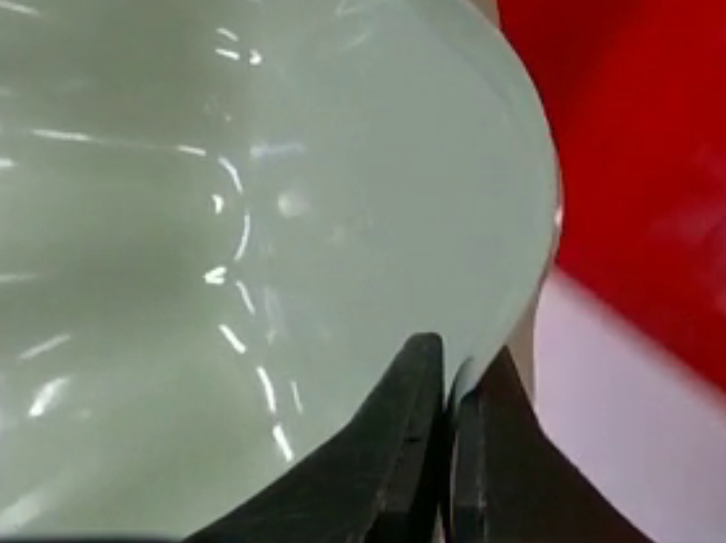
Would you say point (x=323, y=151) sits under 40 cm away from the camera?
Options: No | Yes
Yes

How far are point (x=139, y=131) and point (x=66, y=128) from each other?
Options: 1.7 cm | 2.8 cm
1.7 cm

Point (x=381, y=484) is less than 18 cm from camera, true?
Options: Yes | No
Yes

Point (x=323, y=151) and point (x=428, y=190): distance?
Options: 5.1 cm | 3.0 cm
3.0 cm

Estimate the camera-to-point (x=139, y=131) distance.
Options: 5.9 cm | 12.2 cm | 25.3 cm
25.3 cm

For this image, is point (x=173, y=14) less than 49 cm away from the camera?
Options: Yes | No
Yes

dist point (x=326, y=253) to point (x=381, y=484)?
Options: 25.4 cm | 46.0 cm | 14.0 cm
14.0 cm

